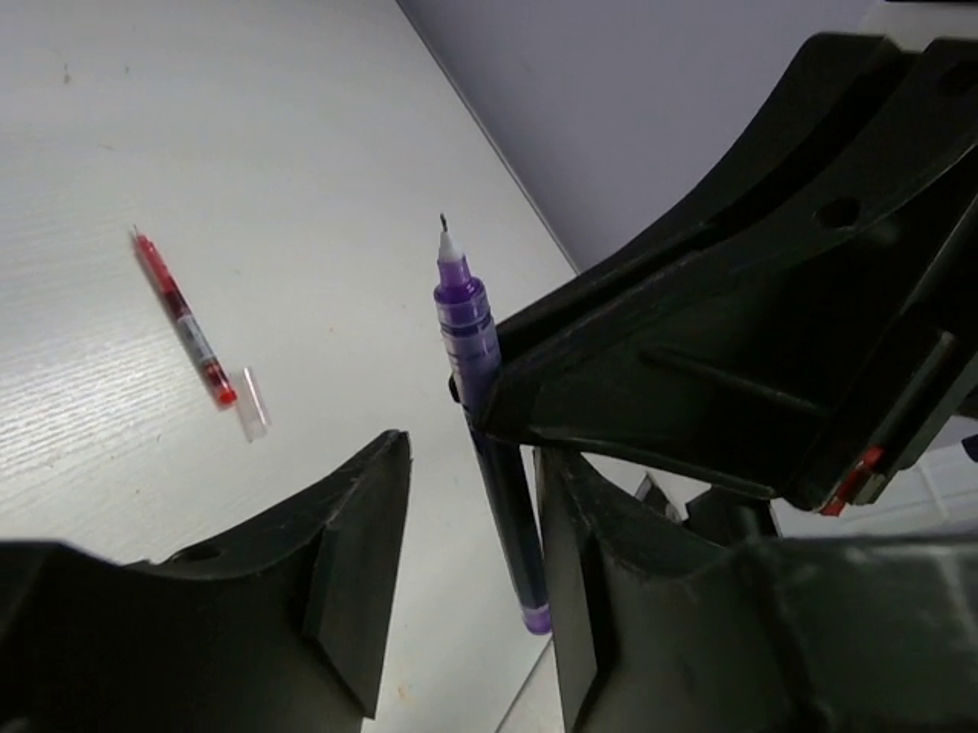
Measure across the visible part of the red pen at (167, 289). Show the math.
Physical size ≈ 12.5 cm
Endpoints: (134, 228), (229, 403)
Apparent size = √((229 − 134)² + (403 − 228)²) = 199 px
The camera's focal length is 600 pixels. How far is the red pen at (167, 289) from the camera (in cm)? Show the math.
Depth = focal length × physical size / apparent size = 600 × 12.5 / 199 = 37.7 cm
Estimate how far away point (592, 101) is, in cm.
72.6
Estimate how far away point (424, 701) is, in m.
0.36
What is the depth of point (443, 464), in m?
0.46
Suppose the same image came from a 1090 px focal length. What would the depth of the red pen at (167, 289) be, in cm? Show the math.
Depth = focal length × physical size / apparent size = 1090 × 12.5 / 199 = 68.5 cm
